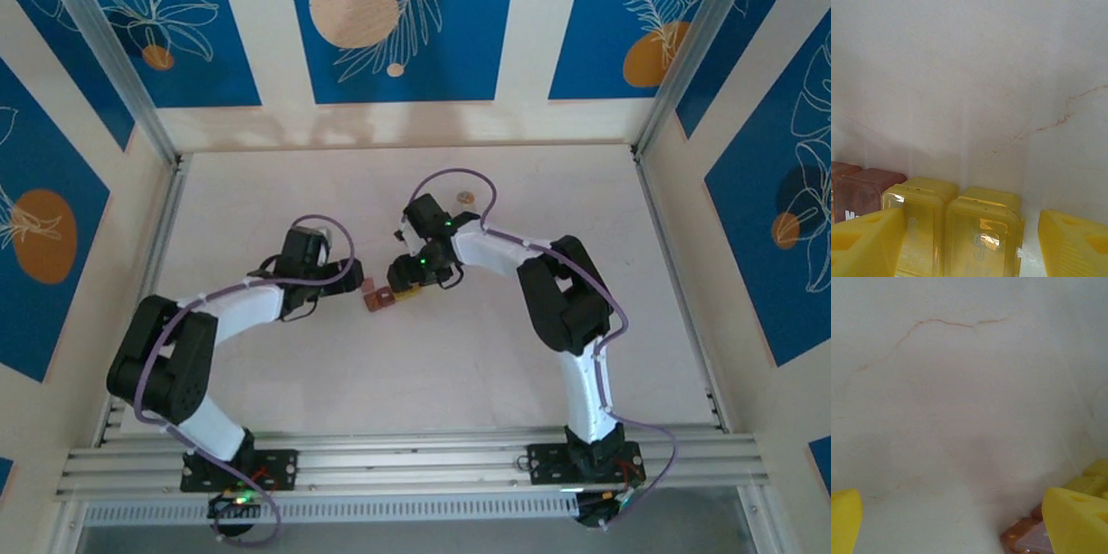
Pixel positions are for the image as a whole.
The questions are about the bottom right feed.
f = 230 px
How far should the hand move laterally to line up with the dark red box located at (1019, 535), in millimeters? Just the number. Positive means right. 42
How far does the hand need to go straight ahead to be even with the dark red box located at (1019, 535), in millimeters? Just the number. 24
